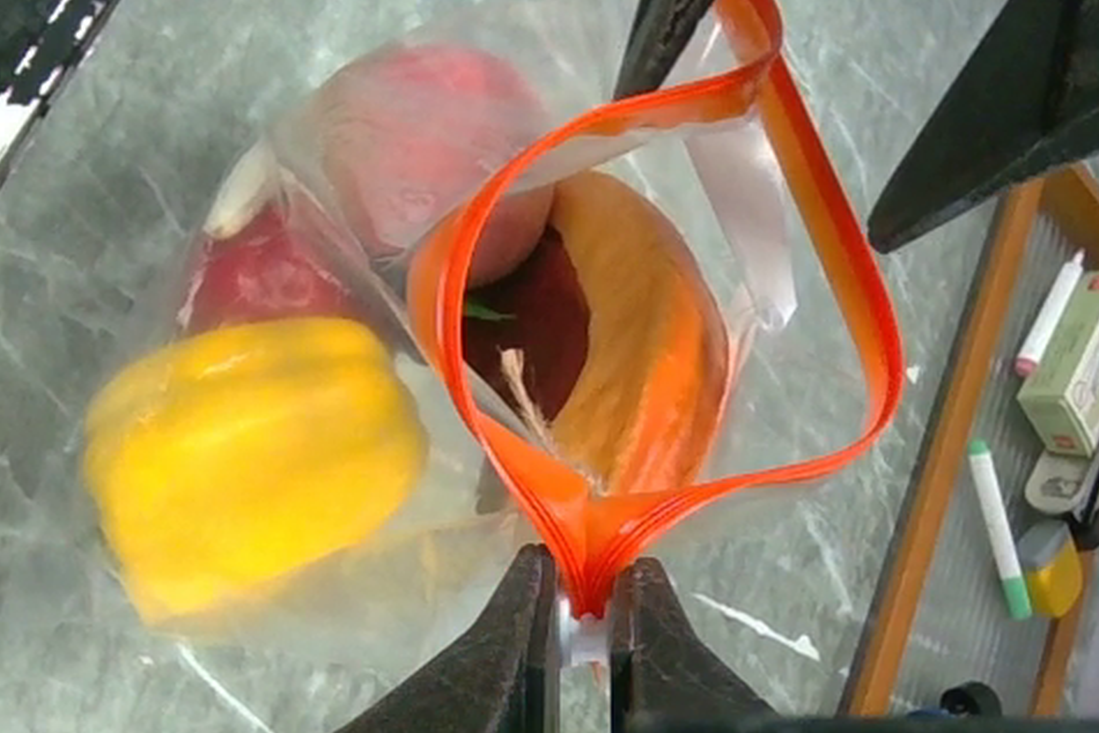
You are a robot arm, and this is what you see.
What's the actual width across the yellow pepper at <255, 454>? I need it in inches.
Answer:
approximately 3.4 in
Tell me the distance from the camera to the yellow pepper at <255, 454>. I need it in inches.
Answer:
approximately 10.3 in
